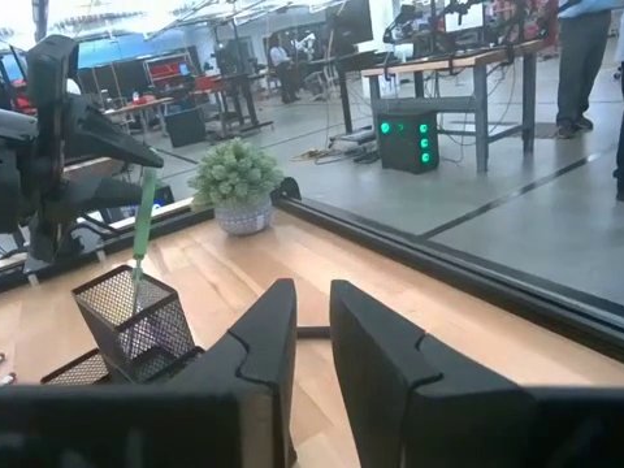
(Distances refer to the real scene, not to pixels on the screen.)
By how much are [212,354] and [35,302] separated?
666 mm

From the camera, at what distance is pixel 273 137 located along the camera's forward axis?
4920 millimetres

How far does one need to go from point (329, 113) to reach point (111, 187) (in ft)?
16.050

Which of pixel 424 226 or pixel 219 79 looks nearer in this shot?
pixel 424 226

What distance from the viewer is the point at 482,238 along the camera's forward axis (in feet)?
8.472

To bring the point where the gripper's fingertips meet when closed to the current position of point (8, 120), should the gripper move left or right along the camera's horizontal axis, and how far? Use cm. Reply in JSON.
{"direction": "left", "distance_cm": 23.4}

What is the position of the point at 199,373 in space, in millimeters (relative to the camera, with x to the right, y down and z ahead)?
(-16, 20, 59)

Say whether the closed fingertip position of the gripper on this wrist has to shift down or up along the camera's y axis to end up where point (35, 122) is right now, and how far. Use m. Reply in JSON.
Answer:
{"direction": "up", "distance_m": 0.106}

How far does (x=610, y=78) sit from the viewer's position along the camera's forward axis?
16.201 feet

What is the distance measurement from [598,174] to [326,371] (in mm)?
3443

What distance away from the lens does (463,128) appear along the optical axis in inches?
166.02

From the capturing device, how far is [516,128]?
3.888 meters

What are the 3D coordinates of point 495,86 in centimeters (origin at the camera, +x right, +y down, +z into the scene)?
(174.8, -141.1, 412.7)

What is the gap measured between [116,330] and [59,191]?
129 mm

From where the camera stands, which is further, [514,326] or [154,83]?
[154,83]

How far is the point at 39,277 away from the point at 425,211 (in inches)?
107.75

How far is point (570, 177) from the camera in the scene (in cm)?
318.3

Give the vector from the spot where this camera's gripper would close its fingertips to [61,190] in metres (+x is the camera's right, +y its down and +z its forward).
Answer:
(-0.209, -0.054, 0.220)

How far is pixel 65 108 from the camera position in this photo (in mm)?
297

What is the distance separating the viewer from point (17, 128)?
30.0 centimetres

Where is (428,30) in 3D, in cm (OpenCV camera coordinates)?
(82.4, -145.2, 303.8)

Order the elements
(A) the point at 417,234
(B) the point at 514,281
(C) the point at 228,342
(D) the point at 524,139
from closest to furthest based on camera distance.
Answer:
(C) the point at 228,342, (B) the point at 514,281, (A) the point at 417,234, (D) the point at 524,139

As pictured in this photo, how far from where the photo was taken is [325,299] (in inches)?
18.46

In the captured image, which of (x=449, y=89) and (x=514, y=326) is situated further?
(x=449, y=89)

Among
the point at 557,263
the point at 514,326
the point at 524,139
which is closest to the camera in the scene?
the point at 514,326

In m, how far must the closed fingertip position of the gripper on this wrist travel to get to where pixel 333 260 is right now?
0.443

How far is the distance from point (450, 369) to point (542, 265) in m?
2.438
